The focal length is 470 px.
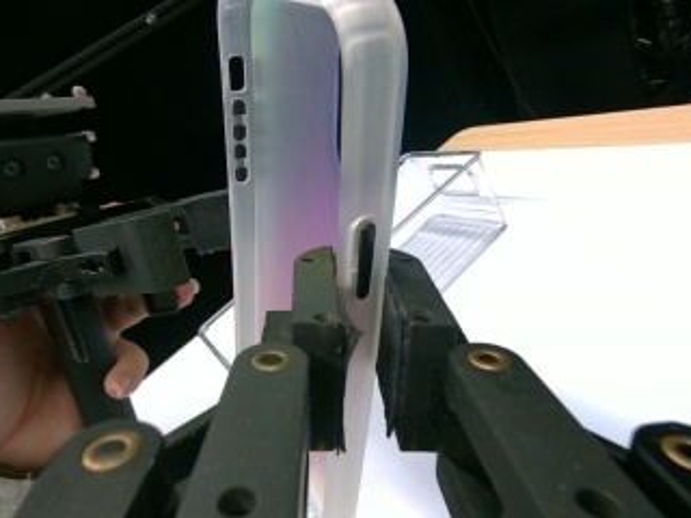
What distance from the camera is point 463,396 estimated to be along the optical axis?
0.220 feet

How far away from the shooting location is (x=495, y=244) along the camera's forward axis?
1.302ft

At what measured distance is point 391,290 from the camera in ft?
0.292

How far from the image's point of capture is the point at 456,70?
4.745 feet

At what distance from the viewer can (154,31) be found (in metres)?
1.026

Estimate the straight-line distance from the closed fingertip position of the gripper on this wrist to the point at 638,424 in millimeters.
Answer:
194

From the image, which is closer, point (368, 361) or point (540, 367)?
point (368, 361)

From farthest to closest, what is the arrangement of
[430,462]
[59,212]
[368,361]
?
1. [430,462]
2. [59,212]
3. [368,361]

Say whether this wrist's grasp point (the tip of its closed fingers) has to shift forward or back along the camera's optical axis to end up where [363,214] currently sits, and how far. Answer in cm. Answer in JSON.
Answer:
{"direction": "back", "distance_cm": 3.1}

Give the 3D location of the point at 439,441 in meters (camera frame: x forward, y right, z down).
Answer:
(0.078, 0.015, 0.030)

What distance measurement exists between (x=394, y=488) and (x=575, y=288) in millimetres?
173

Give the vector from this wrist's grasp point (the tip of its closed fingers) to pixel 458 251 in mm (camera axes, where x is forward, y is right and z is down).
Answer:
(300, 96, -13)

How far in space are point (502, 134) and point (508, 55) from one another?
98.6cm

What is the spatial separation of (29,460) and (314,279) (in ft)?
0.730

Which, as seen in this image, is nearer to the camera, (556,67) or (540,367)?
(540,367)

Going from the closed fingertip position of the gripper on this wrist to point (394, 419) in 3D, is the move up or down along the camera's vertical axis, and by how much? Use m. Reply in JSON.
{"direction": "down", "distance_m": 0.022}

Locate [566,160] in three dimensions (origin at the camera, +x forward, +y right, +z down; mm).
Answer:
(444, 203, -90)

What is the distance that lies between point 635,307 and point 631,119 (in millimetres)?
282

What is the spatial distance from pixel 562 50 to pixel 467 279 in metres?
1.333

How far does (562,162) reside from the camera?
1.458 ft

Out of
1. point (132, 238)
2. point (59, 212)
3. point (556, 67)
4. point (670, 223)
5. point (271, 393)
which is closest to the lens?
point (271, 393)

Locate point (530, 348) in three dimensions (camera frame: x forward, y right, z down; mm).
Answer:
(294, 112, 55)

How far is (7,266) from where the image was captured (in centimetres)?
18.9

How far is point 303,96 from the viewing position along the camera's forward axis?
125 mm

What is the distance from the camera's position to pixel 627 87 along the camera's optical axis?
147.1cm

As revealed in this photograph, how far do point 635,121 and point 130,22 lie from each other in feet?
3.355

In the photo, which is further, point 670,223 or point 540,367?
point 670,223
